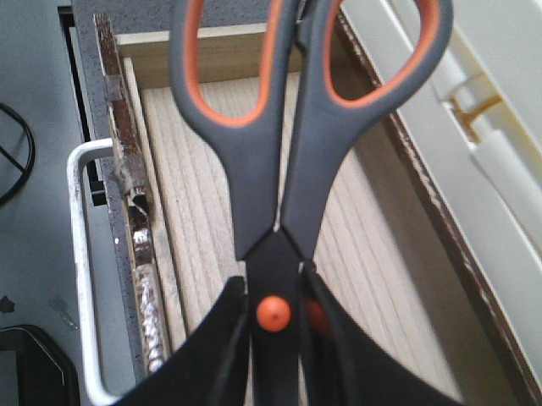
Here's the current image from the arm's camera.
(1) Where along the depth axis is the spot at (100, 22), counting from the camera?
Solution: approx. 27.7 cm
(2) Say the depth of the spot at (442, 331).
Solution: approx. 29.3 cm
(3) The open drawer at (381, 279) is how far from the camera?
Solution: approx. 30.2 cm
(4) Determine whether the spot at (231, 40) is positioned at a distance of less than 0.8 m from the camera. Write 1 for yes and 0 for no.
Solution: 1
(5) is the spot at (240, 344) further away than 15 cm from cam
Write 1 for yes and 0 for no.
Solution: 0
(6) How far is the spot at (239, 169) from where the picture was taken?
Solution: approx. 10.4 cm
